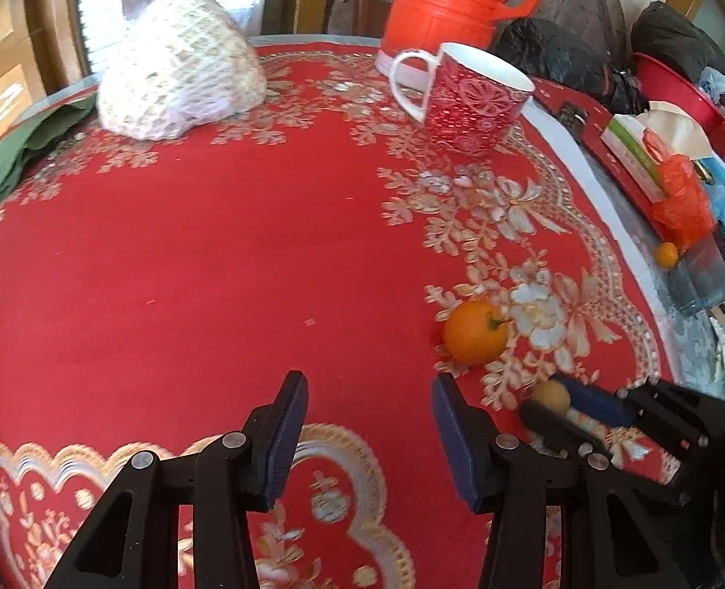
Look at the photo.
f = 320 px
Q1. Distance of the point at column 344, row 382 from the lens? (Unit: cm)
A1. Maybe 15.3 cm.

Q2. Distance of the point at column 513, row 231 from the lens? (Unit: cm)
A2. Maybe 22.5 cm.

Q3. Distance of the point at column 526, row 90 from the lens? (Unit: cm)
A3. Maybe 18.8 cm.

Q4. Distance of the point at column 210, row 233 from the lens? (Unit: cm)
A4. Maybe 17.8 cm.

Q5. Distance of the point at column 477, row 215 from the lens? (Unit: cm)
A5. Maybe 22.4 cm.

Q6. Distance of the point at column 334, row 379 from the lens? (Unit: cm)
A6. Maybe 15.2 cm.

